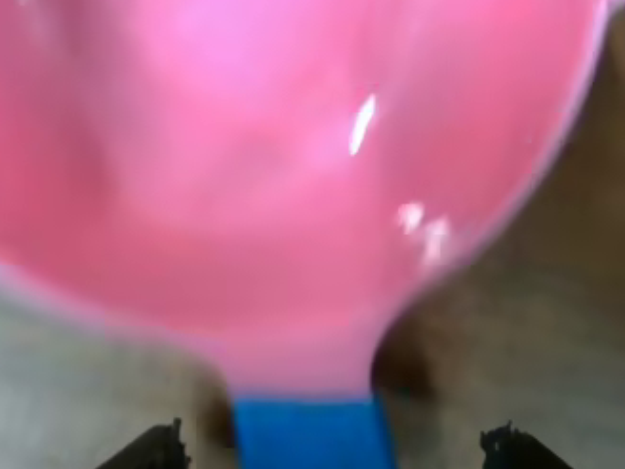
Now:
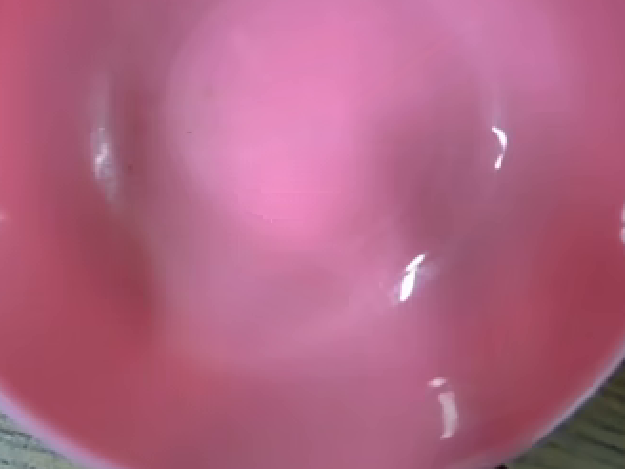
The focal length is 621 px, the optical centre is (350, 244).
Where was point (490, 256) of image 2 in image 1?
[446, 107]
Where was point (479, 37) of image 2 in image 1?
out of view
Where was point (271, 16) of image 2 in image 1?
out of view
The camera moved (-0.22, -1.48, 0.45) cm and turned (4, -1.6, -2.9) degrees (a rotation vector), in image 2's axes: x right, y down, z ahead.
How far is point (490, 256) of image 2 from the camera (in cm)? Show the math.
Same point in image 1: (446, 107)
Lens distortion: small
Without the rotation = (446, 107) rotated by (-4, 1.6, 2.9) degrees = (468, 157)
Parallax in y = 157 - 256 = -99 px
Pixels from centre = 157 - 244 = -87 px
Depth = (focal length × move down - pixels from centre × move ahead) / parallax = (621 × (-1.48) - (-87) × 0.45) / (-99) = (-919.08 - (-39.15)) / (-99) = -879.93 / (-99) = 8.9 cm
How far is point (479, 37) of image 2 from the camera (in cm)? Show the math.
Same point in image 1: out of view, so can't triangulate
Estimated depth ≈ 8.4 cm
